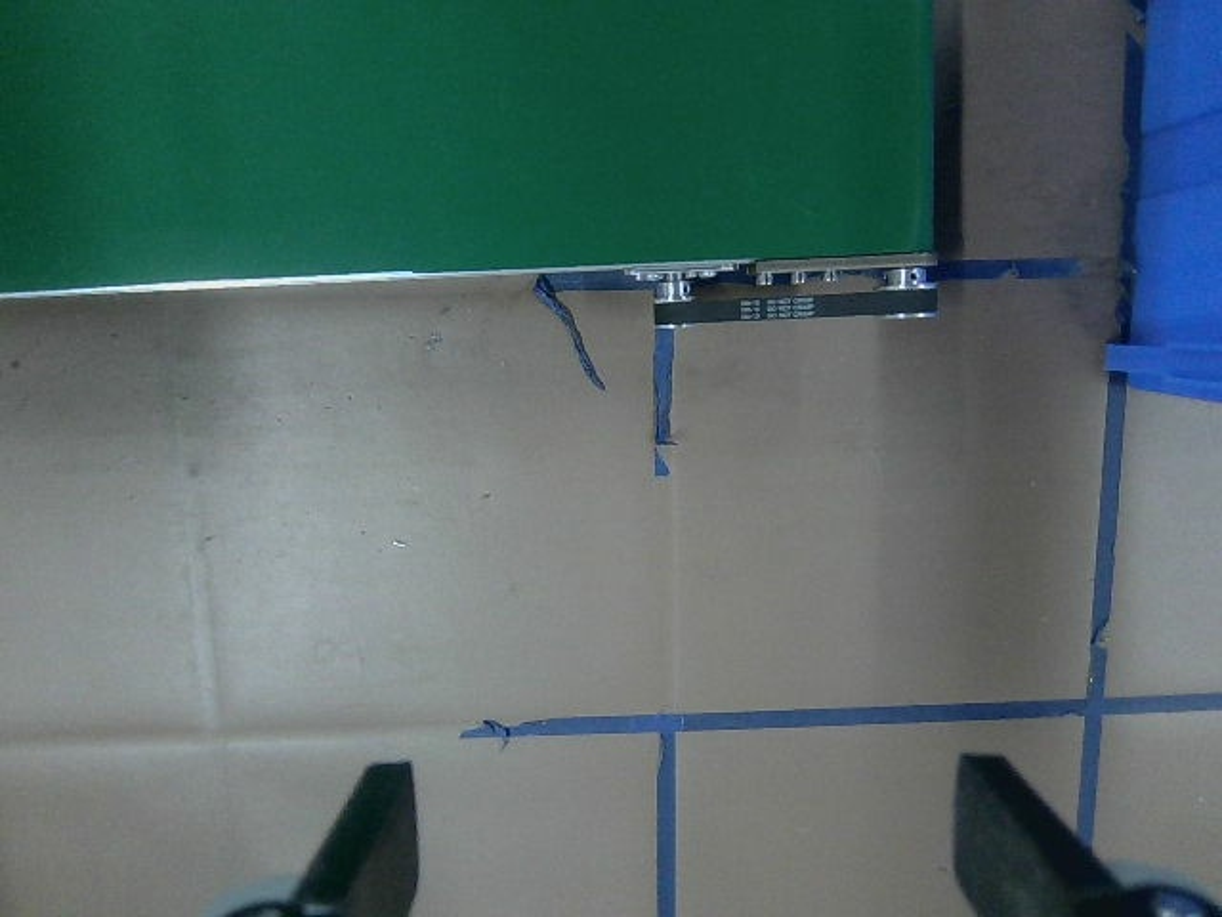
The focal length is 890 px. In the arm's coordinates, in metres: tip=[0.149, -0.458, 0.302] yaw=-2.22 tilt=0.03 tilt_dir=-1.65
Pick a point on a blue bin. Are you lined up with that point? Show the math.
Blue bin: at (1173, 352)
Spot straight below the gripper: (623, 513)
Offset right in the picture ≈ 0.253 m
Offset up in the picture ≈ 0.077 m
Picture right, in the arm's axes = (cos(yaw), sin(yaw)) = (cos(-2.22), sin(-2.22)) = (-0.605, -0.797)
Picture up, in the arm's axes = (-sin(yaw), cos(yaw)) = (0.797, -0.605)
Move = offset right × picture right + offset up × picture up = 0.253 × (-0.605, -0.797) + 0.077 × (0.797, -0.605) = (-0.092, -0.248) m
New position = tip + move = (0.149, -0.458) + (-0.092, -0.248) = (0.057, -0.706) m
Distance to move = √((-0.092)² + (-0.248)²) = 0.265 m
Lined up (within 0.02 m)? 0.265 ≥ 0.02, so no
